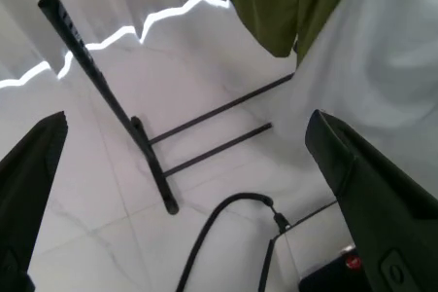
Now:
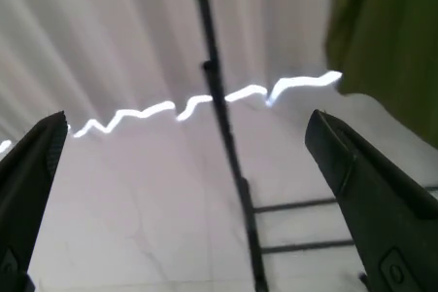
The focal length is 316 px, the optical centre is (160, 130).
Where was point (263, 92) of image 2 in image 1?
[133, 31]
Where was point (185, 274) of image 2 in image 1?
[102, 219]
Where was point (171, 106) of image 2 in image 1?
[47, 66]
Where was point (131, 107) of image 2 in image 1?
[5, 77]
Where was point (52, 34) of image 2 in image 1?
out of view
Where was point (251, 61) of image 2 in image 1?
[114, 3]
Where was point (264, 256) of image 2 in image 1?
[167, 178]
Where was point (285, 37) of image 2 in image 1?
out of view
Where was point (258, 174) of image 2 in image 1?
[146, 109]
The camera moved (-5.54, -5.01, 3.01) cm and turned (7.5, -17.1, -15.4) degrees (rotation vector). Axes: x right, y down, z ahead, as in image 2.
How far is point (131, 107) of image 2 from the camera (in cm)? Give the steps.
In image 1: (5, 77)
Lens distortion: small
Without the rotation = (5, 77) rotated by (-7.5, 17.1, 15.4) degrees = (122, 98)
Disparity in x = 122 − 131 = -9 px, too small to triangulate
Estimated depth ≈ 160.3 cm
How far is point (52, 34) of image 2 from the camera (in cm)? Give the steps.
In image 1: out of view, so can't triangulate
Estimated depth ≈ 125.4 cm
